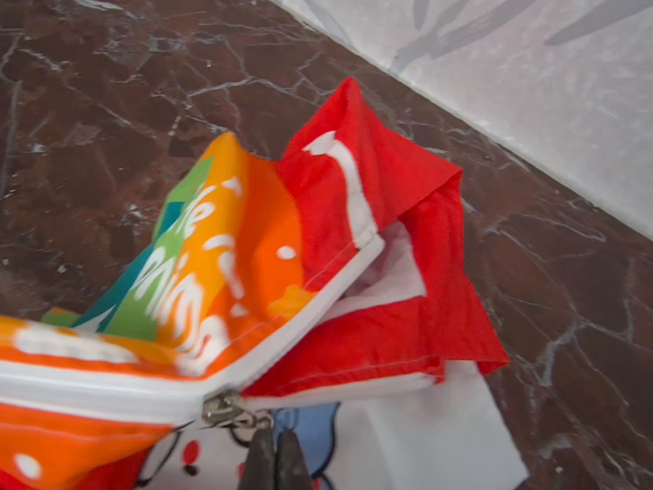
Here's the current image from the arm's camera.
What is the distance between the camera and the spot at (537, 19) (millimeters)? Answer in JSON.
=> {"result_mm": 401}
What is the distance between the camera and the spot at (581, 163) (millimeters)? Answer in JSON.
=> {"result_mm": 466}
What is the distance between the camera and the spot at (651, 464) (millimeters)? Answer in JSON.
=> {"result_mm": 315}
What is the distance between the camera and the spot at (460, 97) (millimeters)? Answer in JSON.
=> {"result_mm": 484}
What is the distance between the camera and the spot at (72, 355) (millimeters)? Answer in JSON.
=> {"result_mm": 101}
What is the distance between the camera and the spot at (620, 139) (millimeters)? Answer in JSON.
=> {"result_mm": 434}
